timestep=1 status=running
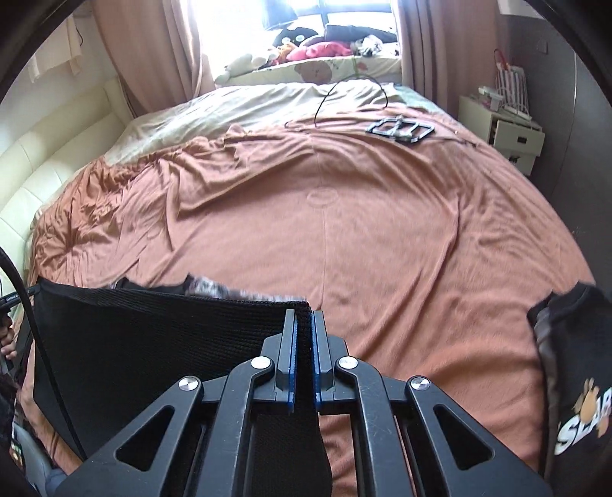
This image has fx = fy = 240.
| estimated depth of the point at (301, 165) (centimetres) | 39.4 |
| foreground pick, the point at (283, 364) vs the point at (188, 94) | point at (283, 364) |
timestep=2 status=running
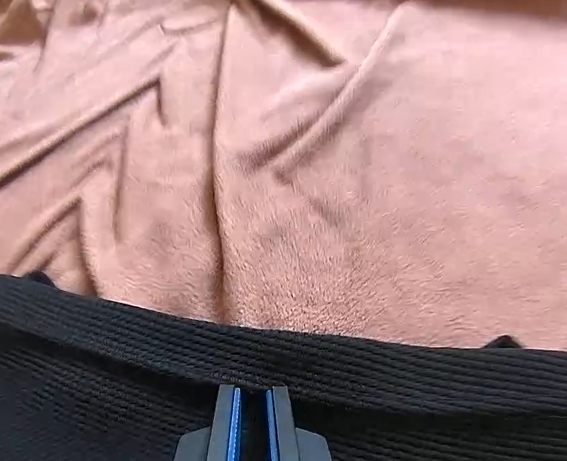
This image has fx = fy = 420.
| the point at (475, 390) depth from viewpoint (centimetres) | 10.2 |
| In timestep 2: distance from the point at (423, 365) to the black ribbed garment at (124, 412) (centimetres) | 9.0 |
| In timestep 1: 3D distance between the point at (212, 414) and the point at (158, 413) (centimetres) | 1.9 |
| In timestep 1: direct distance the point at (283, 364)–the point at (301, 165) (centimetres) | 36.8 |
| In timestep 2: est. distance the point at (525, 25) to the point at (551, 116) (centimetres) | 7.7 |
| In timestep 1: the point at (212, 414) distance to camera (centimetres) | 6.3 |
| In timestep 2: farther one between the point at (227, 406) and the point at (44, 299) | point at (44, 299) |
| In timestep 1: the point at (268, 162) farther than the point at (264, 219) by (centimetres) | 9.6 |
